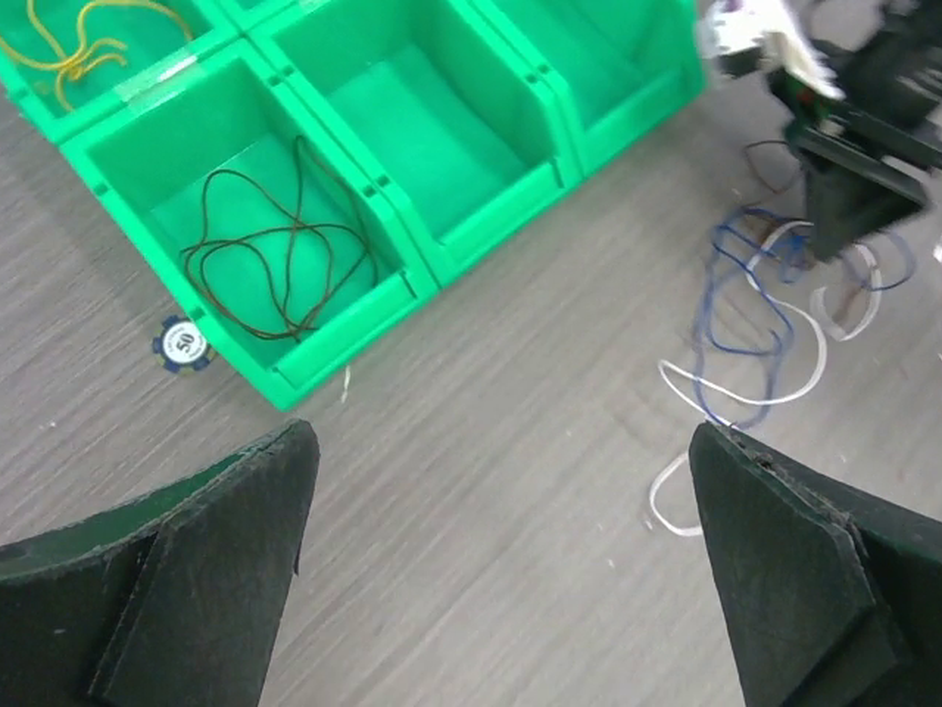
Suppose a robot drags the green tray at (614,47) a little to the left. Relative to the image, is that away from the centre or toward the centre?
toward the centre

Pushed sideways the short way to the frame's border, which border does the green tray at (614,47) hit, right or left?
right

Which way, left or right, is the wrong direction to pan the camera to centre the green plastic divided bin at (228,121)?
right

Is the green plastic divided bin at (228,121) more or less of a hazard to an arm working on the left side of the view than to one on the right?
more

